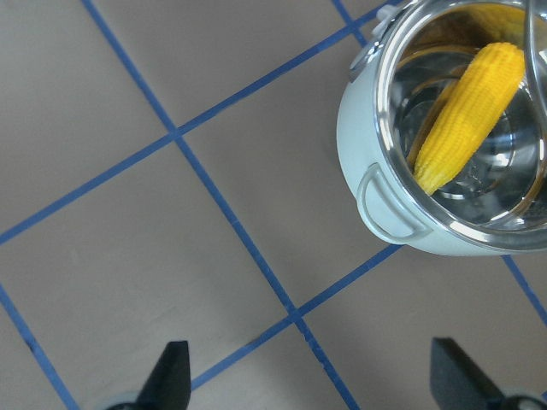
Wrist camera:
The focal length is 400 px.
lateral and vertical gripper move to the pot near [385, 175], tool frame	2.9 inches right, 2.6 inches up
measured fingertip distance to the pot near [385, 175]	7.3 inches
